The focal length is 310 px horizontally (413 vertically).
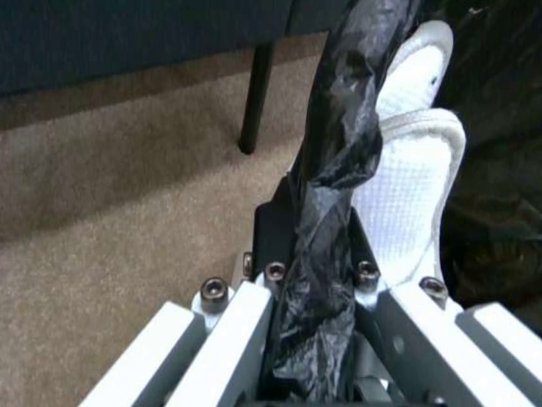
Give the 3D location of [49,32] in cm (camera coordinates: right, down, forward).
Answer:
(-14.9, -8.7, 20.7)

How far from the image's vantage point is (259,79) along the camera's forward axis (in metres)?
0.387

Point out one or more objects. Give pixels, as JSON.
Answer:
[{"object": "crinkly black plastic bag", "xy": [339, 128]}, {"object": "white slipper", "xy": [413, 179]}]

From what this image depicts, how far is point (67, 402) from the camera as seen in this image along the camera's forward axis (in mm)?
321

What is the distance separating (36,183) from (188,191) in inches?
7.35

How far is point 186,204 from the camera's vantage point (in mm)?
433

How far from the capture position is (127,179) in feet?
1.393

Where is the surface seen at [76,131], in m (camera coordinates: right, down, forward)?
(-0.272, -0.076, 0.430)

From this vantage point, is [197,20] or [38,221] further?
[38,221]

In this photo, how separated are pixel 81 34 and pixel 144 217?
0.223m

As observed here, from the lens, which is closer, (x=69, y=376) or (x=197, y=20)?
(x=197, y=20)

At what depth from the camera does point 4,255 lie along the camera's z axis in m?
0.355

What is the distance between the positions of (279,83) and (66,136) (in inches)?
13.33

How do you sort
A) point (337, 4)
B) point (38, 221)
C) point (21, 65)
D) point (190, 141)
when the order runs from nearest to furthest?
1. point (21, 65)
2. point (337, 4)
3. point (38, 221)
4. point (190, 141)

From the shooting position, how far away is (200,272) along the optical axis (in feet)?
1.327

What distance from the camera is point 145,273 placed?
0.386m

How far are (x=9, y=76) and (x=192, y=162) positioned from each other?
9.98 inches

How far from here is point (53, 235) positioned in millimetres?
376
